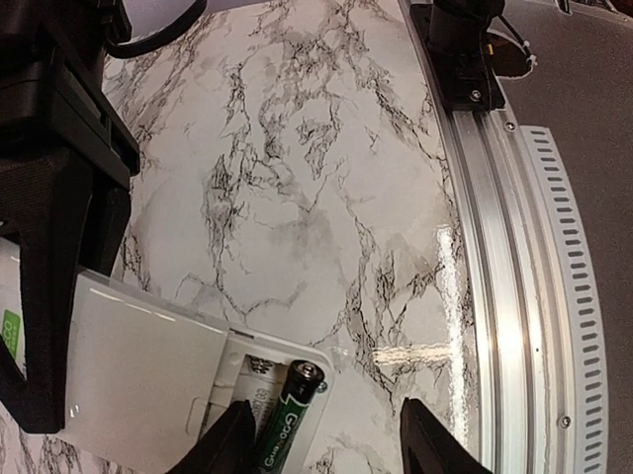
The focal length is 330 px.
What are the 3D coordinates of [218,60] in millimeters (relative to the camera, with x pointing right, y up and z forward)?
(-134, 235, 369)

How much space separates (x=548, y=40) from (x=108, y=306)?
53.8 cm

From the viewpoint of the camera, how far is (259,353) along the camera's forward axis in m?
0.09

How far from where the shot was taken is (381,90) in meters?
0.32

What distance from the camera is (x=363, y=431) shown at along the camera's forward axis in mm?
217

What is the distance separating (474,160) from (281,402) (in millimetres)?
274

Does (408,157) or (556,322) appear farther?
(408,157)

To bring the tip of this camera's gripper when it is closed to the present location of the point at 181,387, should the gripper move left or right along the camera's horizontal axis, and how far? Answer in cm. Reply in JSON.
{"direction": "left", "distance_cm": 4.0}

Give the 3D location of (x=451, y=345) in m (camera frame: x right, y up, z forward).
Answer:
(0.097, -0.076, 0.230)

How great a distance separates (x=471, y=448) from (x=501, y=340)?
0.09 metres

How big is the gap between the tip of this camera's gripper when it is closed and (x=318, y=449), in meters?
0.16

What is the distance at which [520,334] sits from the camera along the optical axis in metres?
0.23

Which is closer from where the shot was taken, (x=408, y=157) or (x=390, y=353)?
(x=390, y=353)

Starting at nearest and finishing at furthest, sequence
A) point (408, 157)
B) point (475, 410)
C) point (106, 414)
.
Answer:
point (106, 414)
point (475, 410)
point (408, 157)

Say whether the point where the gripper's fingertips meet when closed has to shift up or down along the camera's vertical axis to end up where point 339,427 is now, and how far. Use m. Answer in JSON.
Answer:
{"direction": "down", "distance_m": 0.081}

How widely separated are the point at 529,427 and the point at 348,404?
0.15 metres

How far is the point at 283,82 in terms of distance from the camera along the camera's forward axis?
1.110 feet

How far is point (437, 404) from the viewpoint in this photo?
217 millimetres

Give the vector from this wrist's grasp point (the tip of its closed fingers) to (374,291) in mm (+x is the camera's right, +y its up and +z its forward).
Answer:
(38, 17, 158)

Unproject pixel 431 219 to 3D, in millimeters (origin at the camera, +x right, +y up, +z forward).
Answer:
(90, 20, 265)

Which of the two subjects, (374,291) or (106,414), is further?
(374,291)

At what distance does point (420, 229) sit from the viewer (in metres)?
0.26

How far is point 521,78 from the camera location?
1.009 feet

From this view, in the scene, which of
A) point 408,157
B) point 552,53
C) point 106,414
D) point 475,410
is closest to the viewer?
point 106,414

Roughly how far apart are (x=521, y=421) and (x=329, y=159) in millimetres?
276

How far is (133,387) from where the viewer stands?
0.08 m

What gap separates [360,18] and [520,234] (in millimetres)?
334
